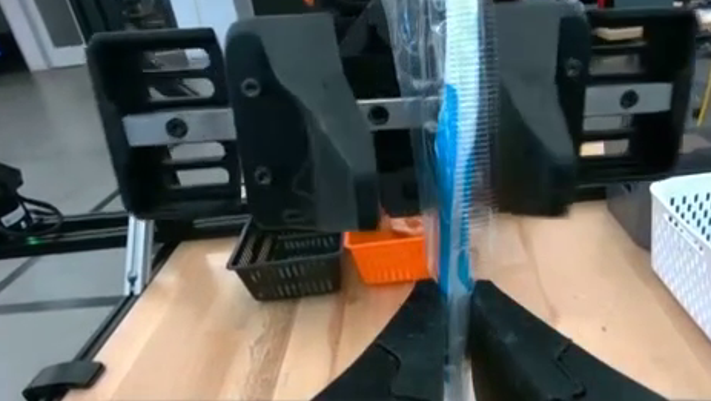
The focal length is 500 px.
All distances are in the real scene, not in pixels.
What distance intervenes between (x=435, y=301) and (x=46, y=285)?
2.668 meters

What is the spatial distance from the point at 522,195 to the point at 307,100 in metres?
0.052

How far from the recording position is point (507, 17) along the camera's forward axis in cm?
13.1

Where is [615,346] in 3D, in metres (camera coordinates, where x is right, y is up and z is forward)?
(0.206, -0.116, 0.371)

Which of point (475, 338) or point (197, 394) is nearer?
point (475, 338)

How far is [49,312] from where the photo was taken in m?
2.123

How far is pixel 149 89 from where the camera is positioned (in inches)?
6.29

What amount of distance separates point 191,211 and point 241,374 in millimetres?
291

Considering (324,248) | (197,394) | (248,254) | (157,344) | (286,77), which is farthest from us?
(324,248)

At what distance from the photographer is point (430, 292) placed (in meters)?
0.097

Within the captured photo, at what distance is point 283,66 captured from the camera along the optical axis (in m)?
0.126

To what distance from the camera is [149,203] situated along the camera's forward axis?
0.167m

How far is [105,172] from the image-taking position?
10.592 feet

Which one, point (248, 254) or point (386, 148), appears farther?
point (248, 254)

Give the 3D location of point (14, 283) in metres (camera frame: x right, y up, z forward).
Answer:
(-1.551, -0.382, 2.398)

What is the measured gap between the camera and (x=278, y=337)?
17.86 inches

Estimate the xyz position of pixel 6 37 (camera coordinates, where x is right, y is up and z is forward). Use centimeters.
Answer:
(-327.5, 153.4, 503.3)

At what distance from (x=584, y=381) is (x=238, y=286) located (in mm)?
510

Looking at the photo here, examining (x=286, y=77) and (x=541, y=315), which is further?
(x=541, y=315)

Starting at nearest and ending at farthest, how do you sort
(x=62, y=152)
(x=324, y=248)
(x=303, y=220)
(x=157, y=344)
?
(x=303, y=220) < (x=157, y=344) < (x=324, y=248) < (x=62, y=152)

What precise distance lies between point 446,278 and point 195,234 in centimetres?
60.3

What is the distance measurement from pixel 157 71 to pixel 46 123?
5.003m

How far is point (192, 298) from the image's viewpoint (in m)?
0.534
